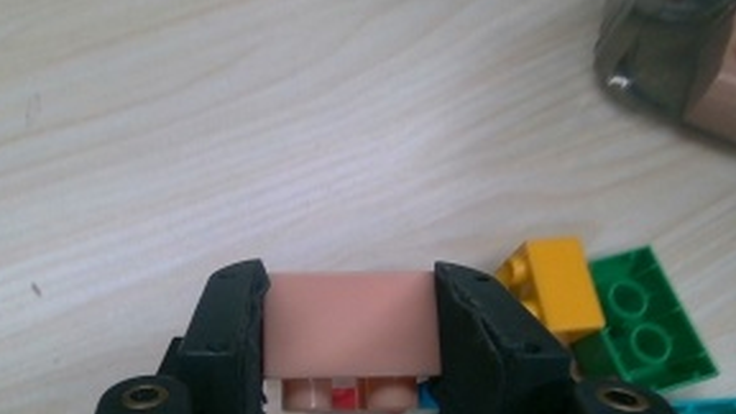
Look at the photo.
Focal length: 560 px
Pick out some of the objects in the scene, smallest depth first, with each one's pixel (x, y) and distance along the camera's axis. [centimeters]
yellow toy block: [553, 279], 17.9 cm
teal toy block: [647, 338], 18.6 cm

